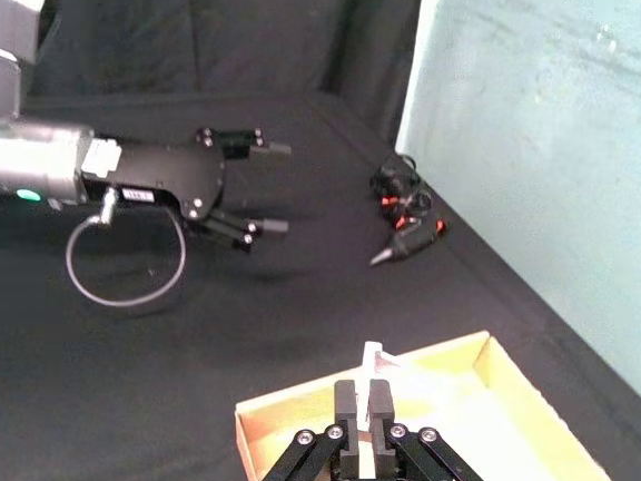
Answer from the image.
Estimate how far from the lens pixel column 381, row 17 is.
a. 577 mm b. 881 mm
b.
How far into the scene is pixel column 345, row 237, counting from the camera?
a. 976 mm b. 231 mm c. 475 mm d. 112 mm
c.
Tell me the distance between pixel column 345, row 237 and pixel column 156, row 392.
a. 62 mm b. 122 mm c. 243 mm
c.
